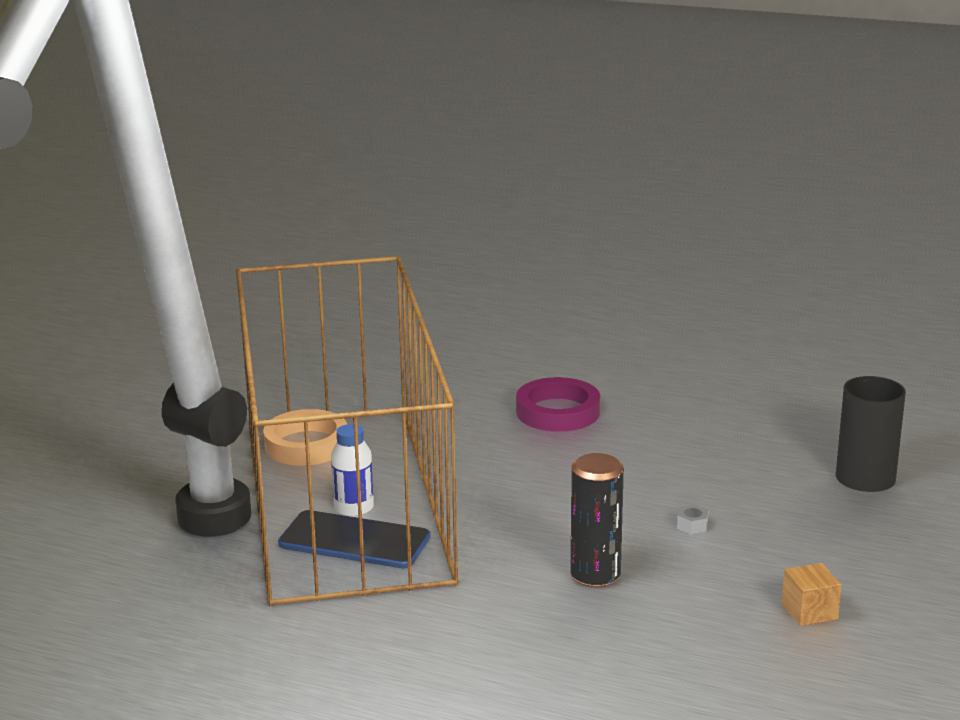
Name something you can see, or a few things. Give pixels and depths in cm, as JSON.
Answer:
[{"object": "phone", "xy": [346, 541], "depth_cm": 173.0}, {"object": "bottle", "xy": [347, 472], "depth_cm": 177.3}]

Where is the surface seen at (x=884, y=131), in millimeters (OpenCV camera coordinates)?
(785, -444, 3093)

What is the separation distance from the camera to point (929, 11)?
3889 mm

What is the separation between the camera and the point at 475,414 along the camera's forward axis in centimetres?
201.9

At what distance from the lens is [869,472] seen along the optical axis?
181.8 centimetres

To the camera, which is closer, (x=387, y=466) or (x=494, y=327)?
(x=387, y=466)

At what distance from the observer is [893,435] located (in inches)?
71.03

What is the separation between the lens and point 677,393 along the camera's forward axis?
2.066 m

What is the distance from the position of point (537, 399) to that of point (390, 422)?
0.634 ft

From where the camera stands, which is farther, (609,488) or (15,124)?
(609,488)

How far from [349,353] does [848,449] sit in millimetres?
714

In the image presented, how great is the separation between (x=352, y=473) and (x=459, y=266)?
76.5 cm

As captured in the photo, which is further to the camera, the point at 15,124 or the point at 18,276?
the point at 18,276

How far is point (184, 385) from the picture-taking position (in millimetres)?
1689

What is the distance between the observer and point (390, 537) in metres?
1.736

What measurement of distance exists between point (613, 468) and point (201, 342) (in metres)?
0.449

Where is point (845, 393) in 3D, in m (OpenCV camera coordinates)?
(0.415, 0.038, 1.808)

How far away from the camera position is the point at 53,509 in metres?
1.817
